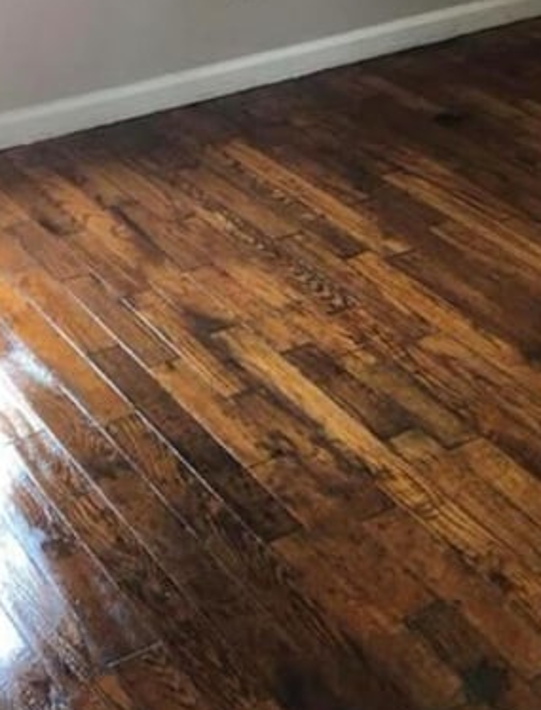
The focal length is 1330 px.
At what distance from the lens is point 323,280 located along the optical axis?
106 inches

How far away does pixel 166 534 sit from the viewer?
203 centimetres

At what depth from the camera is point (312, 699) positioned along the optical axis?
1775 mm

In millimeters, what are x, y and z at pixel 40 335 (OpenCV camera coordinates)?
(-433, -38, 2492)

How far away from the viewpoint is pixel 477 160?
3.18 metres

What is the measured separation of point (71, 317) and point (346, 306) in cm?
53

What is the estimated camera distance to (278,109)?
11.2 ft

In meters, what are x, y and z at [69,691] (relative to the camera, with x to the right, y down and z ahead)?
(-0.27, 0.45, 1.78)

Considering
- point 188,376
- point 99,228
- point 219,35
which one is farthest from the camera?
point 219,35

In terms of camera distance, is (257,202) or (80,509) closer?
(80,509)

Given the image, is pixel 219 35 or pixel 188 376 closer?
pixel 188 376

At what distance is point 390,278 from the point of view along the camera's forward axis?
8.86 ft

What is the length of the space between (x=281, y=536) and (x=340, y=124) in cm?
157

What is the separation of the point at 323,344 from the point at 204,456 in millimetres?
404

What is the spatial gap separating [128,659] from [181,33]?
6.34ft

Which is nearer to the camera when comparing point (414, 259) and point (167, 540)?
point (167, 540)

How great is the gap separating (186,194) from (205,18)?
0.61 metres

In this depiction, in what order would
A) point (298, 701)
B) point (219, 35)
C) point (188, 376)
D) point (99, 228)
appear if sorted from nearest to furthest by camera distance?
point (298, 701) < point (188, 376) < point (99, 228) < point (219, 35)

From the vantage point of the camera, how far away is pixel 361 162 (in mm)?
3158

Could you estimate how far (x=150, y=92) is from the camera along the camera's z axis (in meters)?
3.34

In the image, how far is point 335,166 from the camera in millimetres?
3135

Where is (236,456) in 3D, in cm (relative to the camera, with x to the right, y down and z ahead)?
(-6, 17, 219)

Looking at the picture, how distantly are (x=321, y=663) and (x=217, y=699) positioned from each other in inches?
6.0
